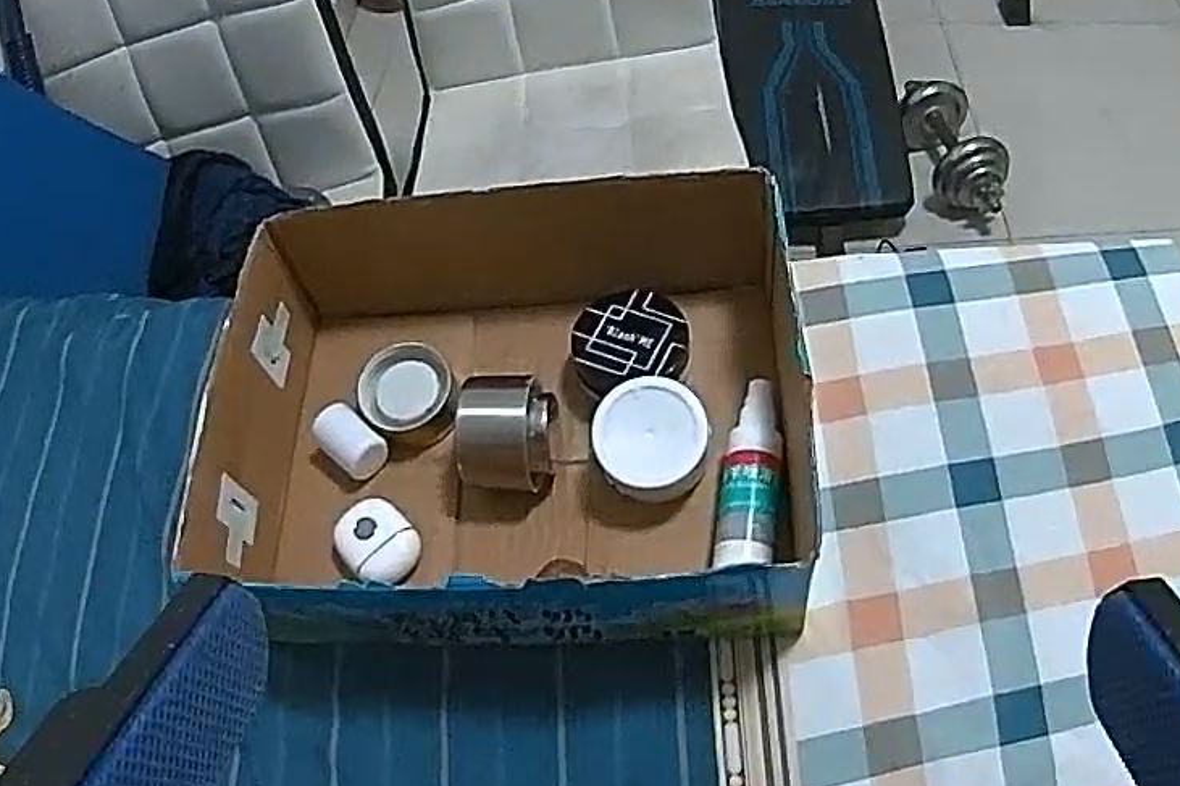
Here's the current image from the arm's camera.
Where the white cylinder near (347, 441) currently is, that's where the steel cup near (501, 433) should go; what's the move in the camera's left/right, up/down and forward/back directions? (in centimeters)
left 10.1 centimetres; down 1.2 centimetres; forward 3.8 centimetres
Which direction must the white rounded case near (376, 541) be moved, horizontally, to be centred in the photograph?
right
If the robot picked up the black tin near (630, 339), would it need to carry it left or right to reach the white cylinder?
left
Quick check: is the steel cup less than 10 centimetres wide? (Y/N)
Y
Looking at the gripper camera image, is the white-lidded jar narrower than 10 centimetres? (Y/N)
Y
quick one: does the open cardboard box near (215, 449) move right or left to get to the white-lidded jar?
right
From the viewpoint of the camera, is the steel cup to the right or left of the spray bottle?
left
